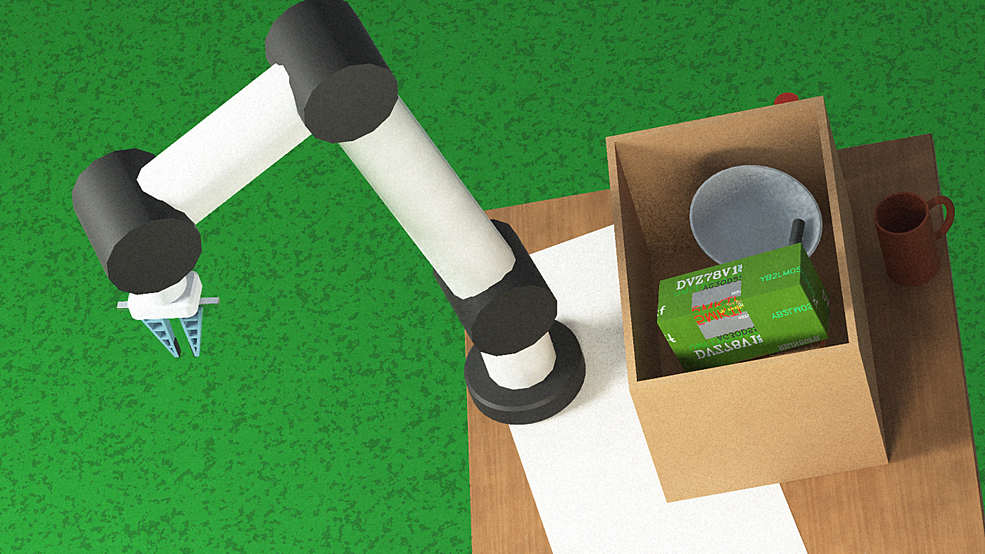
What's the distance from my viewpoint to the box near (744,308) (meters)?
The box near (744,308) sits about 4.36 m away.
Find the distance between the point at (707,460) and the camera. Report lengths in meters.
Around 4.47 m.
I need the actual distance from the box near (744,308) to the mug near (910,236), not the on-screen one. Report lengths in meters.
About 0.31 m apart.
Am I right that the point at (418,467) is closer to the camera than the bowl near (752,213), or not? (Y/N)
N
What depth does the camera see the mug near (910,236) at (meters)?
Depth: 4.58 m.
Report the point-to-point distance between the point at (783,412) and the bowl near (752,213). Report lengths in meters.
That's roughly 0.28 m.
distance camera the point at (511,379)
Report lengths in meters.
Approximately 4.63 m.
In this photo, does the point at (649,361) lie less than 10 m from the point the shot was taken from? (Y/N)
Y
